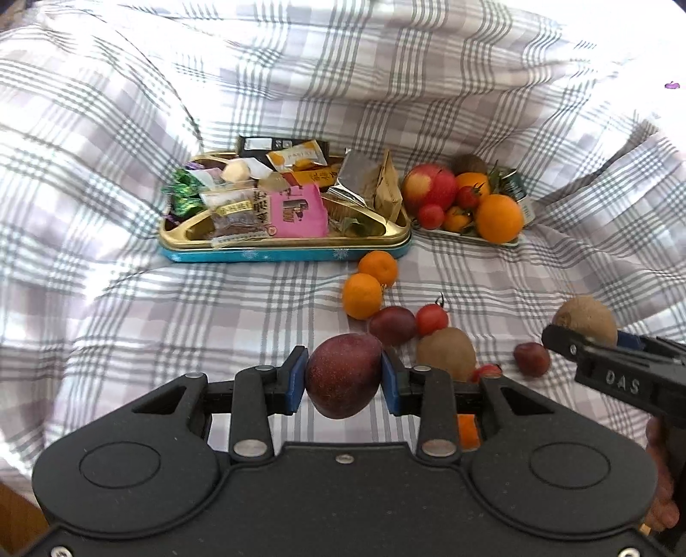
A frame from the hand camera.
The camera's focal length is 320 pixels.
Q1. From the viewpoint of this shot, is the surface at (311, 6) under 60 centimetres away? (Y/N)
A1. Y

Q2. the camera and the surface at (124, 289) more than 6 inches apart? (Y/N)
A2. Y

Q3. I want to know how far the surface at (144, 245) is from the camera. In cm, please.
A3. 32.5 centimetres

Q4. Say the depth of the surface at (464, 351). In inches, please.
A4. 10.2 inches

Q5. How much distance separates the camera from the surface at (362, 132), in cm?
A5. 46.8 centimetres

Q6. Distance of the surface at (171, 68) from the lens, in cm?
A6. 33.1 centimetres

